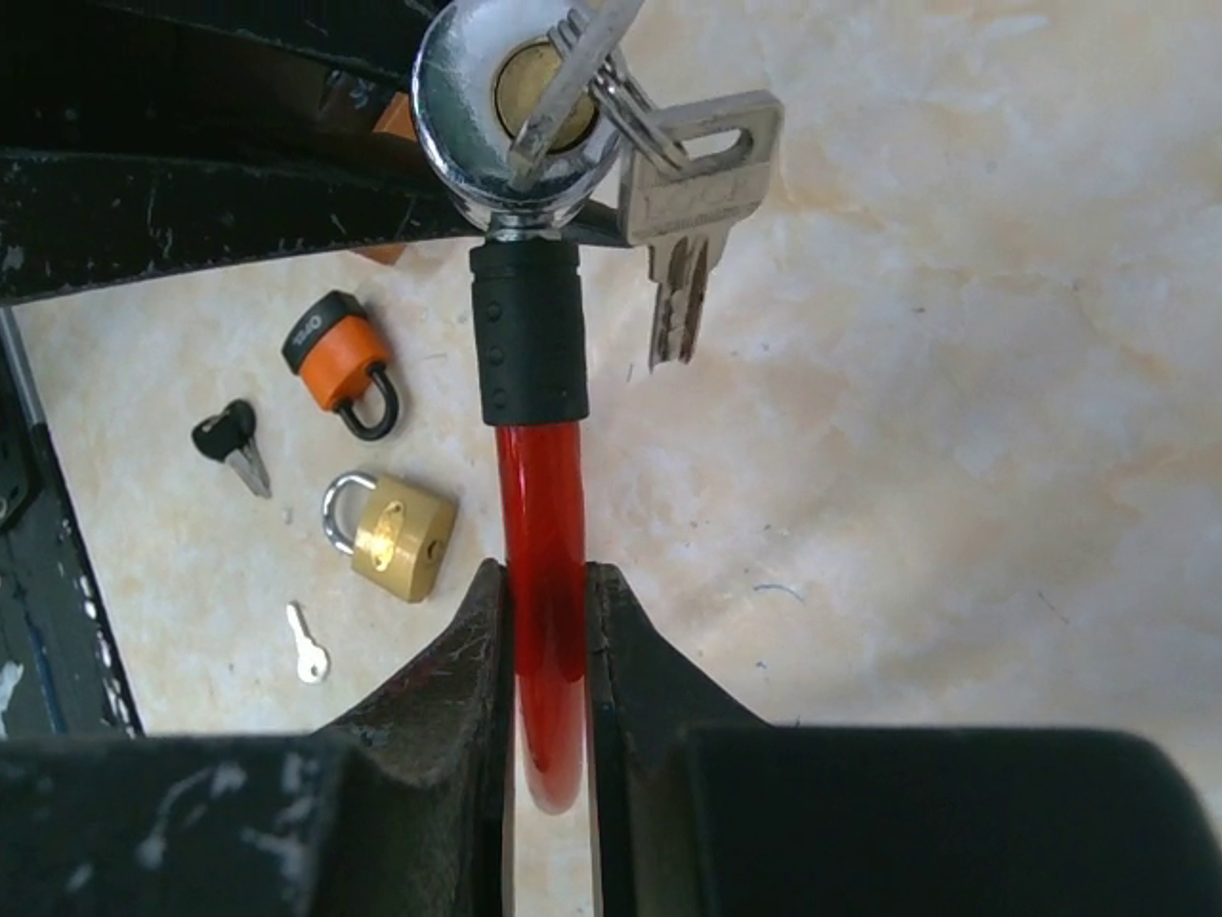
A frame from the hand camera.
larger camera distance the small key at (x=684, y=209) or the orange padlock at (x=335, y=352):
the orange padlock
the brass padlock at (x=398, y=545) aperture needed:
1.8 in
